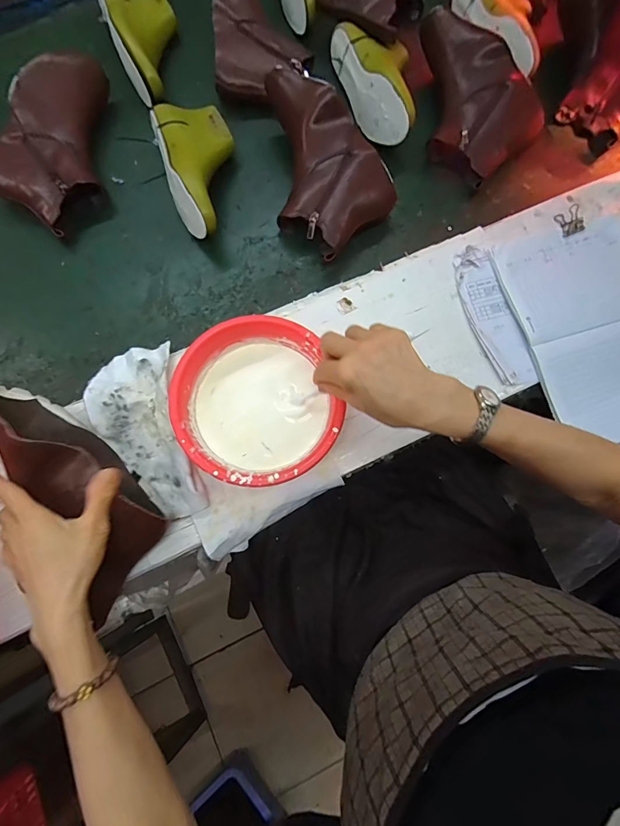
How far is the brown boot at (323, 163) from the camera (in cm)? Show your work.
Opposite edges: (268, 74), (365, 227)
Physical span ≈ 27.0 cm
Span in pixels = √((365 − 268)² + (227 − 74)²) = 181 px
Focal length ≈ 380 px
Depth = focal length × physical span ÷ span in pixels = 380 × 27.0 ÷ 181 = 56.7 cm
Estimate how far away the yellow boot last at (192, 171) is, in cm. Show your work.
Opposite edges: (164, 103), (203, 239)
Physical span ≈ 21.3 cm
Span in pixels = √((203 − 164)² + (239 − 103)²) = 141 px
Depth = focal length × physical span ÷ span in pixels = 380 × 21.3 ÷ 141 = 57.4 cm
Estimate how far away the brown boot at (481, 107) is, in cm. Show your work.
Opposite edges: (458, 17), (472, 186)
Physical span ≈ 27.0 cm
Span in pixels = √((472 − 458)² + (186 − 17)²) = 170 px
Depth = focal length × physical span ÷ span in pixels = 380 × 27.0 ÷ 170 = 60.4 cm
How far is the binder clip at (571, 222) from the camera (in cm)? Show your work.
Opposite edges: (554, 221), (579, 207)
Physical span ≈ 4.2 cm
Span in pixels = √((579 − 554)² + (221 − 207)²) = 29 px
Depth = focal length × physical span ÷ span in pixels = 380 × 4.2 ÷ 29 = 55.0 cm
